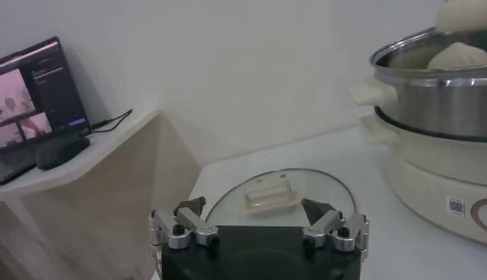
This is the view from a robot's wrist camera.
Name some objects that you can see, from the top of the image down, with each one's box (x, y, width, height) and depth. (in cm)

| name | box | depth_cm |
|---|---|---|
| white electric steamer pot | [349, 29, 138, 214] | 27.1 |
| black laptop | [0, 37, 90, 147] | 67.8 |
| black computer mouse | [37, 135, 54, 35] | 46.2 |
| clear glass pot lid | [207, 169, 150, 58] | 44.0 |

